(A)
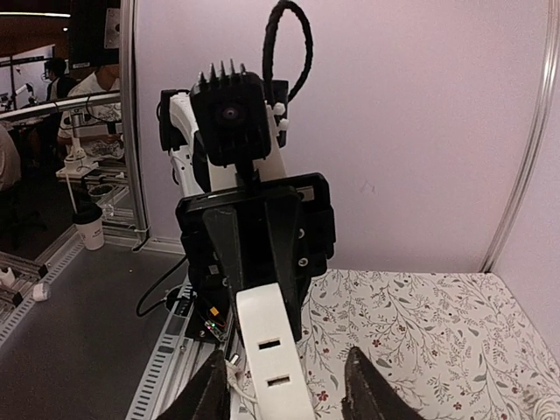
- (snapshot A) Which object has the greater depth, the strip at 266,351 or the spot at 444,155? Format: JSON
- {"answer": "spot at 444,155"}
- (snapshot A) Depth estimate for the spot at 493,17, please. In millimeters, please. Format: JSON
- {"answer_mm": 472}
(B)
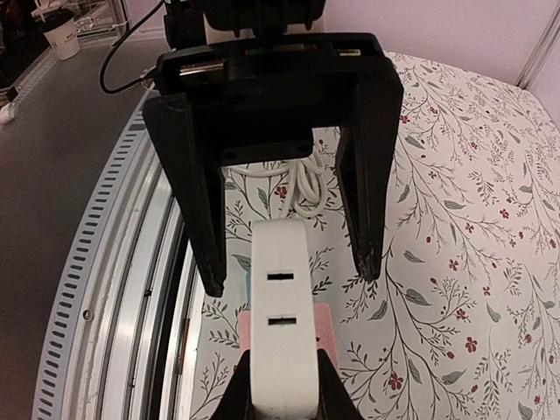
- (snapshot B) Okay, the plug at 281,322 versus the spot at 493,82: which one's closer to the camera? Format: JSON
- {"answer": "plug at 281,322"}
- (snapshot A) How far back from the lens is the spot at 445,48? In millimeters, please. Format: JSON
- {"answer_mm": 525}
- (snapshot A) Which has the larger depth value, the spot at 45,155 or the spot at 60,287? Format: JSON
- {"answer": "spot at 45,155"}
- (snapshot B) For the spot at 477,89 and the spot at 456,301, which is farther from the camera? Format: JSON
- {"answer": "spot at 477,89"}
